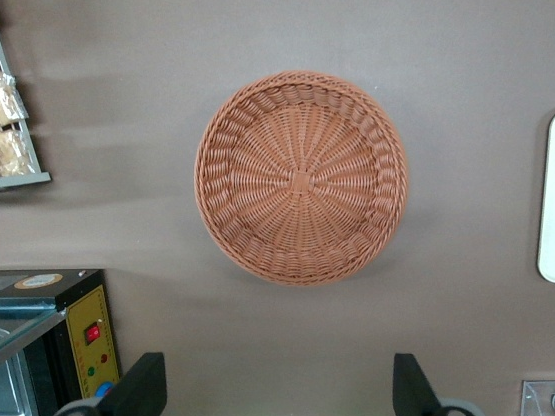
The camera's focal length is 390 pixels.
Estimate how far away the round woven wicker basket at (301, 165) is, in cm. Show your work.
Physical span ≈ 29.0 cm
Edge pixels: (301, 71), (301, 284)
Apparent span = 284 - 71 = 213 px
Depth = focal length · physical span / apparent span = 390 · 29.0 / 213 = 53.1 cm
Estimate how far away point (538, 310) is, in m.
0.619
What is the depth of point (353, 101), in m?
0.510
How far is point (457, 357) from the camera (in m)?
0.645
